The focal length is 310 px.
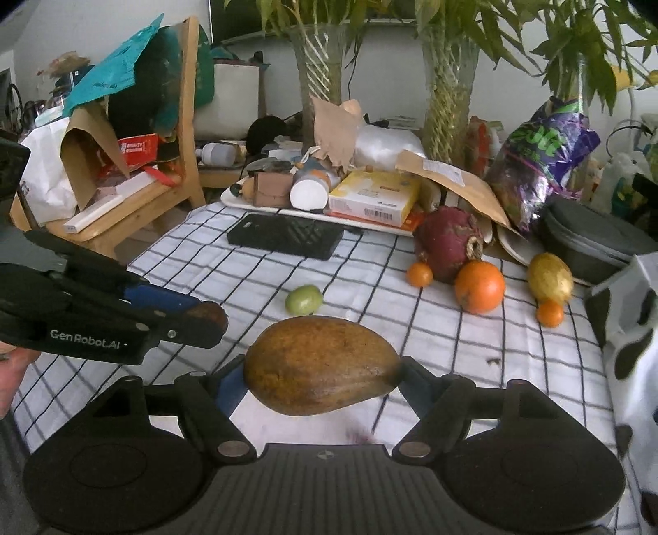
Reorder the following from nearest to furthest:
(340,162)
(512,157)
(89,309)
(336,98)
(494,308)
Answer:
(89,309)
(494,308)
(512,157)
(340,162)
(336,98)

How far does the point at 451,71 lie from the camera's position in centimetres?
34.7

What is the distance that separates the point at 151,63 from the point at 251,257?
842 millimetres

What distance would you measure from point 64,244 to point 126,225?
1.939 feet

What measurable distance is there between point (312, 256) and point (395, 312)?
0.126 m

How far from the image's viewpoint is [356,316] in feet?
0.960

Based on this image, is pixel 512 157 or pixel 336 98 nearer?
pixel 512 157

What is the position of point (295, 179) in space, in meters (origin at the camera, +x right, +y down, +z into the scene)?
(-0.044, -0.156, 0.429)

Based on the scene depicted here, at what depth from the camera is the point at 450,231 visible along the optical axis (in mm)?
281

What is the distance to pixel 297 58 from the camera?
0.450 m

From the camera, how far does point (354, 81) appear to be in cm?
87.8

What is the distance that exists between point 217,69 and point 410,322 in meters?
0.956

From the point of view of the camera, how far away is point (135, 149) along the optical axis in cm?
70.6

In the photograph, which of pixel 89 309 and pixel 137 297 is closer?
pixel 89 309

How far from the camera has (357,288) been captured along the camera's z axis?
0.322 m

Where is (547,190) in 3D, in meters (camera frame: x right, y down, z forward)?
(0.301, -0.131, 0.323)

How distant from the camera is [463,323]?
27.7 centimetres

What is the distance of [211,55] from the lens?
2.313ft

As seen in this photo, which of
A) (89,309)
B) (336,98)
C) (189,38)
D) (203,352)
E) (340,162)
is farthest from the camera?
(189,38)

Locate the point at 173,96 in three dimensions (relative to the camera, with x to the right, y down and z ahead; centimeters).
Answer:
(-44.2, -55.2, 69.0)

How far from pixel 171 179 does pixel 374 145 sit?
1.879ft

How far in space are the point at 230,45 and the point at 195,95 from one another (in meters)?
0.371

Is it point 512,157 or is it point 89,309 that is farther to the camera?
point 512,157
